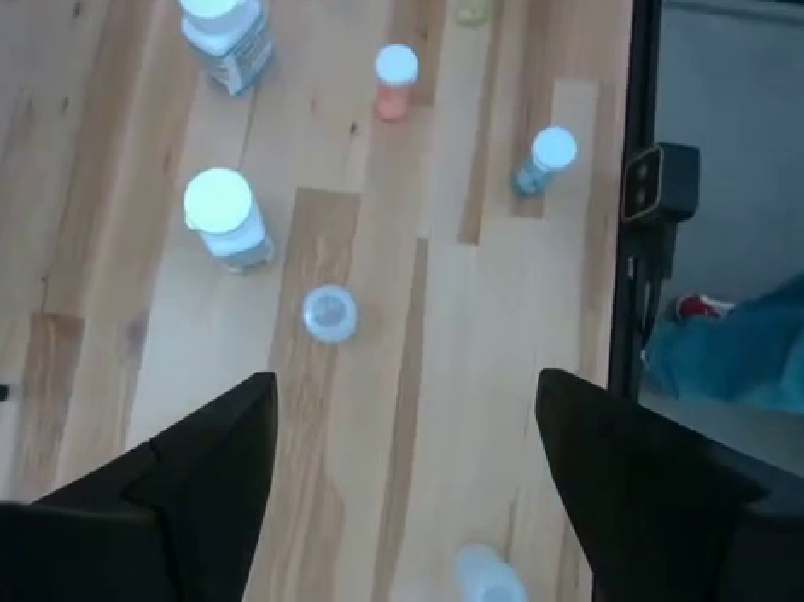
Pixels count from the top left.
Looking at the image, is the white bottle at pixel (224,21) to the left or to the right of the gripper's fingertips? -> left
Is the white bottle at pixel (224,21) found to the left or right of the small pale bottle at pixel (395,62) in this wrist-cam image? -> left
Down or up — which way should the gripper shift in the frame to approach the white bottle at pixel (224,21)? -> up
